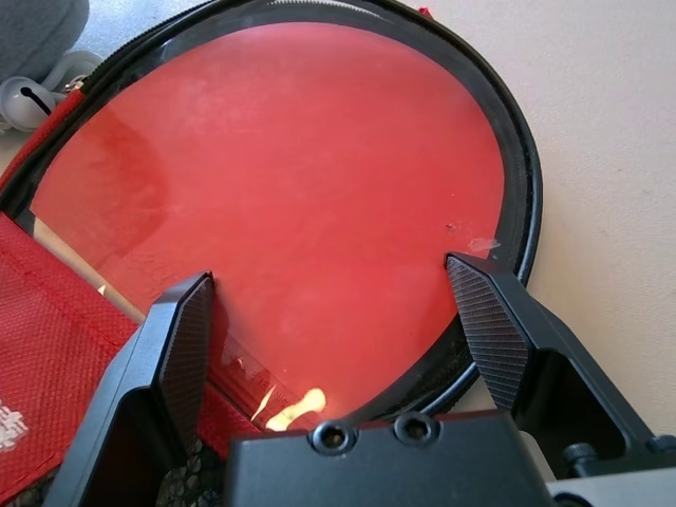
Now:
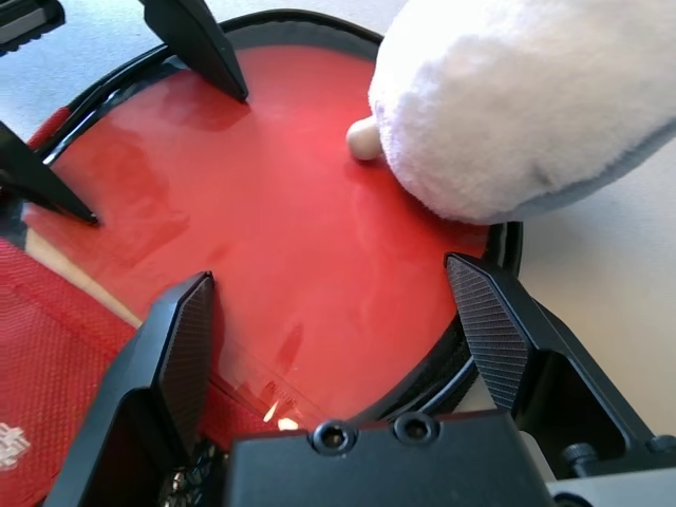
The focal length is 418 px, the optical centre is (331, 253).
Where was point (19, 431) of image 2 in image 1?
[19, 415]
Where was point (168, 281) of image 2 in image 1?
[165, 273]
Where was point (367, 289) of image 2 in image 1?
[365, 289]
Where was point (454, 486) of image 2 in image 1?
on the gripper
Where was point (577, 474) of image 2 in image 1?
on the gripper
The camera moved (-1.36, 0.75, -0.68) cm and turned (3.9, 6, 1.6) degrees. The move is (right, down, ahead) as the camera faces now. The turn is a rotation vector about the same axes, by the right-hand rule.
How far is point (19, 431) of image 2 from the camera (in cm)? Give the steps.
Match in image 1: (19, 415)
Lens distortion: small
Corrected for the turn = (19, 415) rotated by (-3.9, -6, -1.6) degrees = (-61, 476)
Disparity in x = -61 - 19 = -80 px
Pixels from centre = -61 - 331 = -392 px
Depth = (focal length · move right - pixels from centre · move ahead) / disparity = (418 · (-1.36) - (-392) · (-0.68)) / (-80) = (-568.48 - 266.56) / (-80) = -835.04 / (-80) = 10.4 cm
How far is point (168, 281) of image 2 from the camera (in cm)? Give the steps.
Match in image 1: (165, 273)
Lens distortion: small
Corrected for the turn = (165, 273) rotated by (-3.9, -6, -1.6) degrees = (112, 309)
Disparity in x = 112 - 168 = -56 px
Pixels from centre = 112 - 331 = -219 px
Depth = (focal length · move right - pixels from centre · move ahead) / disparity = (418 · (-1.36) - (-219) · (-0.68)) / (-56) = (-568.48 - 148.92) / (-56) = -717.4 / (-56) = 12.8 cm
